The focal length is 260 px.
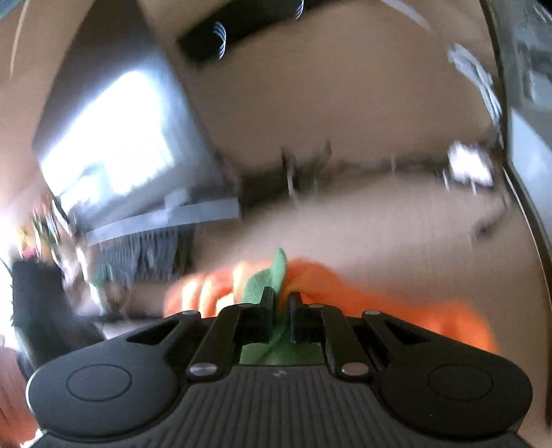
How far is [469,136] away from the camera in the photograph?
317mm

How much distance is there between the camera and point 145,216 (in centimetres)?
44.1

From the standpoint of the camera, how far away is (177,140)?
298 mm

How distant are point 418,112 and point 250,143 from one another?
30.7cm

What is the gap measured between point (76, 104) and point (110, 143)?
0.120 metres

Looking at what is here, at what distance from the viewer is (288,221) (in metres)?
0.431

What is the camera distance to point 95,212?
52.1 cm

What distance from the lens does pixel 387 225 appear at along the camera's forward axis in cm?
32.8

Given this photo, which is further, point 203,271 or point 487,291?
point 203,271

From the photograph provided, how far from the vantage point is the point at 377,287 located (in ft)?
0.897

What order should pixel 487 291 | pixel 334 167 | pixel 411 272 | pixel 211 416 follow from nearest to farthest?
pixel 211 416, pixel 487 291, pixel 411 272, pixel 334 167

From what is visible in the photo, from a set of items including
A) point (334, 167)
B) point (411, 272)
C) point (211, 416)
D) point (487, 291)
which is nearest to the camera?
point (211, 416)

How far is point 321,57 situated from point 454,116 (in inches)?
9.00

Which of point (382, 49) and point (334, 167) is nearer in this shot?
point (382, 49)

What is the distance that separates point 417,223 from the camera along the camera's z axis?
0.306 meters

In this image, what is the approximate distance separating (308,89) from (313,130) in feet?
0.238

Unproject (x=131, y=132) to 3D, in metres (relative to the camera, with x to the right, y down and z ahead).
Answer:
(-0.221, -0.154, 0.318)

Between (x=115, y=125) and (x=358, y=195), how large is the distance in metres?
0.405

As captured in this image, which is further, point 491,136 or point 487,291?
point 491,136

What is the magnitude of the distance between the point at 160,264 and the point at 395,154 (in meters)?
0.470

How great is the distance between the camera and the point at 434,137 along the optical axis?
13.63 inches

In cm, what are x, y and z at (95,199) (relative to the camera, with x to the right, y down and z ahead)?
(-42.5, -8.5, 48.1)

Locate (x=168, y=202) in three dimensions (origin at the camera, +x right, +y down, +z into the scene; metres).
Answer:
(-0.180, -0.055, 0.387)
